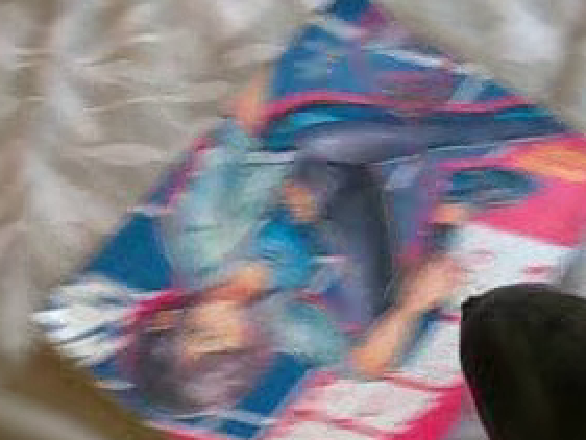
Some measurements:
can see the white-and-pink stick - False.
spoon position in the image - Not in this picture.
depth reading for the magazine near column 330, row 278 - 29.6 cm.
